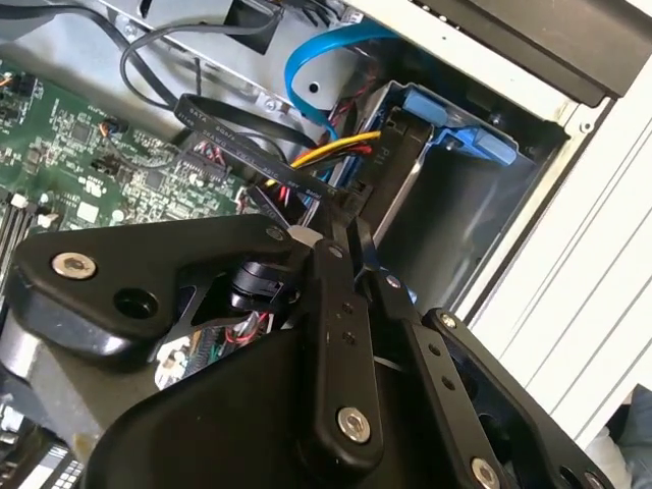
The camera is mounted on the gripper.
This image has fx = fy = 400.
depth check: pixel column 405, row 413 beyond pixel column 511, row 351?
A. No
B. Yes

A

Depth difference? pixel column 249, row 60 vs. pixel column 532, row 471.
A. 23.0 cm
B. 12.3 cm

B

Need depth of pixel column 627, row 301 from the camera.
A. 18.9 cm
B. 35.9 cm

B

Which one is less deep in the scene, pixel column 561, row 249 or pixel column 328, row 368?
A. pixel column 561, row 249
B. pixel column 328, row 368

B

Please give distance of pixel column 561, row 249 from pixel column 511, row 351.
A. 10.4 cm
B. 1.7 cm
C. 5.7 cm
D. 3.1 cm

A

